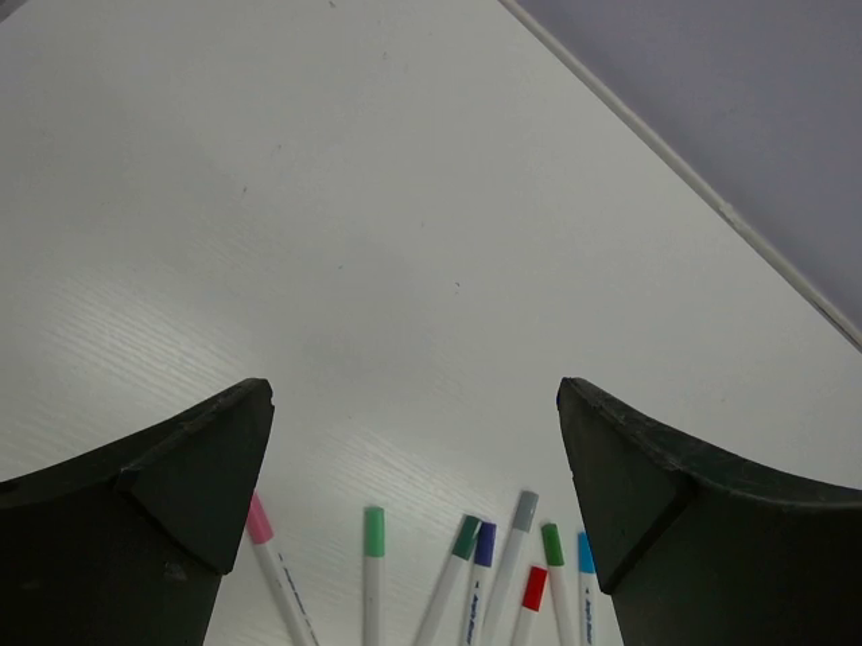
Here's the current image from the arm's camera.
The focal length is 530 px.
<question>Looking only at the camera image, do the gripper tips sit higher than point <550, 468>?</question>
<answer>Yes.</answer>
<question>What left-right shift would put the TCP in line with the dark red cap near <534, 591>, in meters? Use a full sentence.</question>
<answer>The off-center distance of the dark red cap near <534, 591> from the gripper centerline is 0.081 m to the right.</answer>
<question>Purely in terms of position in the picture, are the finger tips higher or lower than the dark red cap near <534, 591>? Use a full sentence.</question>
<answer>The finger tips are higher in the picture.</answer>
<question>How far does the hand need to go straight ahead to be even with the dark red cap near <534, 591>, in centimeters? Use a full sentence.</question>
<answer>To be level with the dark red cap near <534, 591>, the gripper must still advance 1.4 cm.</answer>
